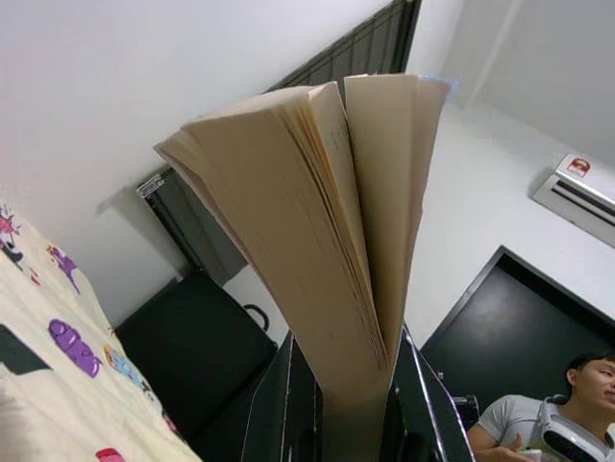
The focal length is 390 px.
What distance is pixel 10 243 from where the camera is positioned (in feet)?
2.419

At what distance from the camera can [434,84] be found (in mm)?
62

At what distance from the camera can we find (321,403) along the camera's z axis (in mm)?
72

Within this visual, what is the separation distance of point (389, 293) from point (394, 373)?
18mm

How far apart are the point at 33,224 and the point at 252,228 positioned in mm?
1105

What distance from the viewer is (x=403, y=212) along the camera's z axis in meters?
0.062

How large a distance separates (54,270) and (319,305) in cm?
94.0

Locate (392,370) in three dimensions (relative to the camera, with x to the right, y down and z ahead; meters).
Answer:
(0.014, 0.025, 0.068)

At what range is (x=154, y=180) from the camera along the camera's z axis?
1143mm

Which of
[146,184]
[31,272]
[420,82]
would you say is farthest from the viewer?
[146,184]

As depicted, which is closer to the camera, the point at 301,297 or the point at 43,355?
the point at 301,297

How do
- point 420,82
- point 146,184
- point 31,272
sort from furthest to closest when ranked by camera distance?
point 146,184 → point 31,272 → point 420,82

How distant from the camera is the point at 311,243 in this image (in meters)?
0.063

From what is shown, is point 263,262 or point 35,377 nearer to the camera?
point 263,262

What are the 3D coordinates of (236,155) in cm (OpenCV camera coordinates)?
(-1.1, -1.1, 6.1)

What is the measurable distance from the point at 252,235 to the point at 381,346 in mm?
29

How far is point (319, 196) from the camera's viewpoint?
0.061 metres

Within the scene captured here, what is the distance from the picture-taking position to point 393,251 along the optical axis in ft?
0.209

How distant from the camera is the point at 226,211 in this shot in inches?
2.51

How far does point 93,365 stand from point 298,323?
0.655m

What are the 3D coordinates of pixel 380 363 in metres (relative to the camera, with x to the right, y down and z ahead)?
(0.012, 0.024, 0.067)

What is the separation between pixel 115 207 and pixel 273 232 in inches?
47.50
